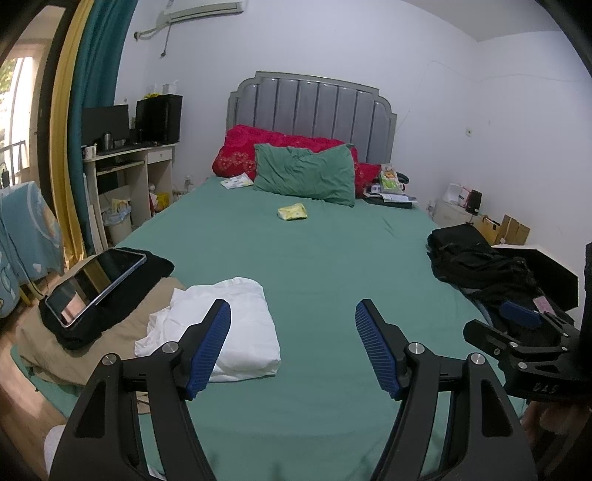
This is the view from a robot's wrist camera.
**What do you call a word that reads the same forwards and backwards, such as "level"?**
A word that reads the same in both directions is called a palindrome.

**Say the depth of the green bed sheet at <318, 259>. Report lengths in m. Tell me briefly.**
It's about 0.70 m away.

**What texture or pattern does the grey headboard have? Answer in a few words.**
Vertical padded panels

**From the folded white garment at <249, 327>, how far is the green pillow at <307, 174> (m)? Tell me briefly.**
Around 1.07 m.

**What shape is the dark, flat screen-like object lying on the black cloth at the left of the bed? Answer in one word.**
Rectangular

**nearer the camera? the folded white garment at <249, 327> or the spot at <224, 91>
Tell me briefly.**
The folded white garment at <249, 327> is closest.

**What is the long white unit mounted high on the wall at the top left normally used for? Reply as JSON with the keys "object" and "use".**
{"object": "air conditioner", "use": "cooling or heating the air in a room"}

